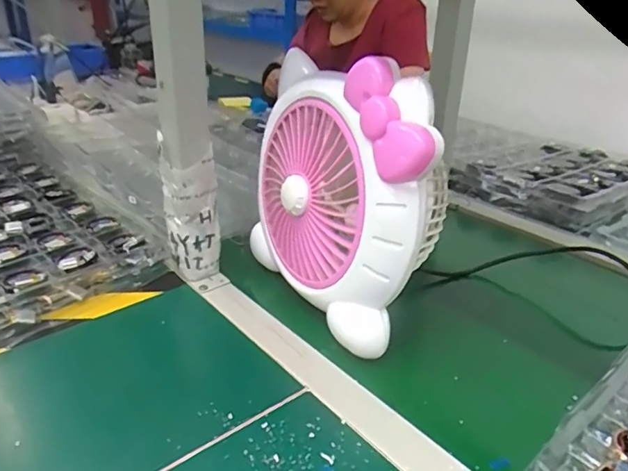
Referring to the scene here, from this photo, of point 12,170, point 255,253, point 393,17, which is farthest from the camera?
point 393,17

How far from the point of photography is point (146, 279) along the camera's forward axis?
22.96 inches

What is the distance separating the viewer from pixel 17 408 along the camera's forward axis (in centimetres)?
50.4

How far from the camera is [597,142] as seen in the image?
1.354 m

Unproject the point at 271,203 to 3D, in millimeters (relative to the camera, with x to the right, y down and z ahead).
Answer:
(-47, -36, 574)

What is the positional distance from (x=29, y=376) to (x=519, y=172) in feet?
2.415

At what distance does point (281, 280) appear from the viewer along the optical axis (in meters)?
0.639

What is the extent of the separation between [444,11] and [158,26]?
425 mm

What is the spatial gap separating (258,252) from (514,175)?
45.1 centimetres

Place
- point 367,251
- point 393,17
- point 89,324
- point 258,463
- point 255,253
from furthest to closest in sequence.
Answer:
point 393,17
point 255,253
point 89,324
point 367,251
point 258,463

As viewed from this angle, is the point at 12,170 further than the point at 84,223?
Yes

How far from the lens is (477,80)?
49.25 inches

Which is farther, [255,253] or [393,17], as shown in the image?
[393,17]

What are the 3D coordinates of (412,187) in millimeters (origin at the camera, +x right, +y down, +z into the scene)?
(78, -38, 416)

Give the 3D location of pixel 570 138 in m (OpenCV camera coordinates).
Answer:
(0.647, -0.245, 1.351)

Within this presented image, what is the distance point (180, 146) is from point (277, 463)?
13.42 inches

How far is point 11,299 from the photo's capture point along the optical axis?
0.494 metres

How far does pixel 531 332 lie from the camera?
2.081 feet

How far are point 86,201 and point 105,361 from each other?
0.261m

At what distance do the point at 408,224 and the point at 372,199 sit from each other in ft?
0.119

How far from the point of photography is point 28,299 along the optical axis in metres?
0.505

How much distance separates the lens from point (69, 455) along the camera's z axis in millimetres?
549

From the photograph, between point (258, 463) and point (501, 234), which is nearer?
point (258, 463)
